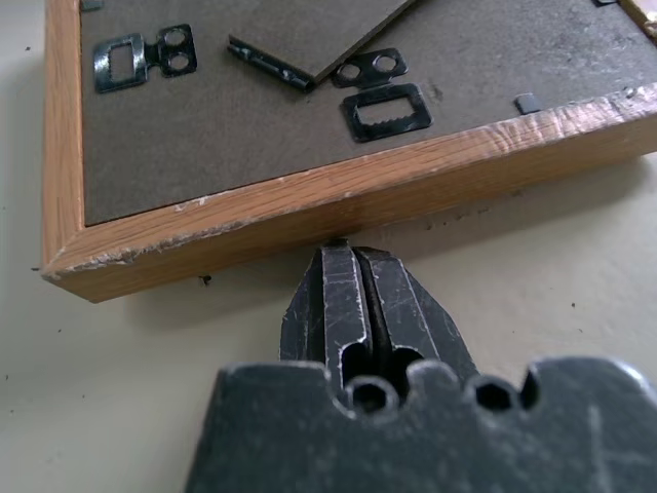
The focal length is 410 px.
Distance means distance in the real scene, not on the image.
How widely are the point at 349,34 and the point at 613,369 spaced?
0.339 ft

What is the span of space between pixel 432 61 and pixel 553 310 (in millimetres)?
76

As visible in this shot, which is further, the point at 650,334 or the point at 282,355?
the point at 650,334

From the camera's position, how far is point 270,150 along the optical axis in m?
0.10

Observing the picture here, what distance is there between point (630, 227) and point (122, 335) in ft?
0.49

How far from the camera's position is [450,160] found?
9.5 centimetres

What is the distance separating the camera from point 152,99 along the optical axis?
0.11 m

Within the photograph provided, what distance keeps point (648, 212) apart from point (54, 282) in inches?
6.29

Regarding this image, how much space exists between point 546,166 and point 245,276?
0.281 ft

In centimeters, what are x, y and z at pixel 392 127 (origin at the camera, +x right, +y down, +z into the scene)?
(1.8, -3.0, 10.3)

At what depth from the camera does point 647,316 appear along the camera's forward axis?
0.341ft

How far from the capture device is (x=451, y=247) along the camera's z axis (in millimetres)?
117

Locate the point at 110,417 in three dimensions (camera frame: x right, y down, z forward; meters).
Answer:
(-0.054, 0.044, 0.102)

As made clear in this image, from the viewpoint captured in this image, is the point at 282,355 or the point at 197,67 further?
the point at 197,67

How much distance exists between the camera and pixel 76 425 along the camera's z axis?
0.10 meters

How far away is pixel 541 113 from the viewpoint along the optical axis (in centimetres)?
10.1

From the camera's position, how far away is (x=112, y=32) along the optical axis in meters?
0.13

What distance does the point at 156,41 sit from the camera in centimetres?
12.3

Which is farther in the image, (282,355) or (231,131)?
(231,131)

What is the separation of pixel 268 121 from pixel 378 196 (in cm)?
3.6

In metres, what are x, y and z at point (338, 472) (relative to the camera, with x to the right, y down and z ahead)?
(0.002, 0.023, 0.040)
